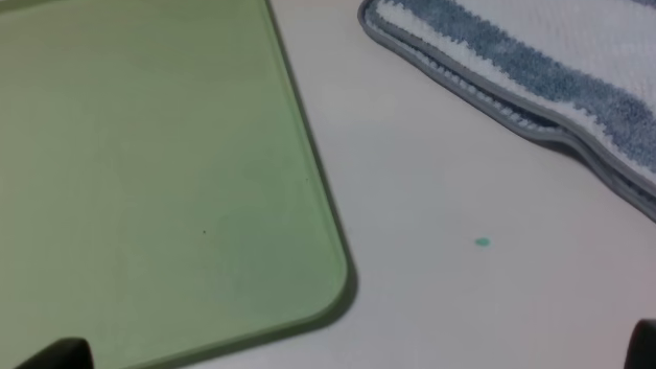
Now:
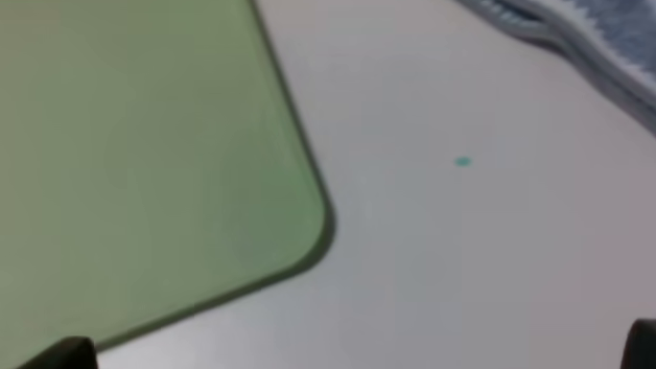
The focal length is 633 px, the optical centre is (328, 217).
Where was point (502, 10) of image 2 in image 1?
[519, 119]
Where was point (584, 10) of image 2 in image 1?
[593, 118]
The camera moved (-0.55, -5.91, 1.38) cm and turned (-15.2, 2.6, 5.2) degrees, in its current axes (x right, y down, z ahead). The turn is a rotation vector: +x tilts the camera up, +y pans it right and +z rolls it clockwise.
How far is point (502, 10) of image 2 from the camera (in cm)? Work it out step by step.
Same point in image 1: (519, 119)
Lens distortion: small
Without the rotation = (519, 119) rotated by (15.2, -2.6, -5.2) degrees = (484, -80)
Shift in y = -80 - 10 = -90 px
Pixels from centre = -80 - 217 = -297 px
Depth = (focal length × move down - pixels from centre × move ahead) / shift = (633 × (-5.91) - (-297) × 1.38) / (-90) = (-3741.03 - (-409.86)) / (-90) = -3331.17 / (-90) = 37.0 cm
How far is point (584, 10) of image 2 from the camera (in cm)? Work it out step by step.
Same point in image 1: (593, 118)
Lens distortion: small
Without the rotation = (593, 118) rotated by (15.2, -2.6, -5.2) degrees = (562, -87)
Shift in y = -87 - 10 = -97 px
Pixels from centre = -87 - 217 = -304 px
Depth = (focal length × move down - pixels from centre × move ahead) / shift = (633 × (-5.91) - (-304) × 1.38) / (-97) = (-3741.03 - (-419.52)) / (-97) = -3321.51 / (-97) = 34.2 cm
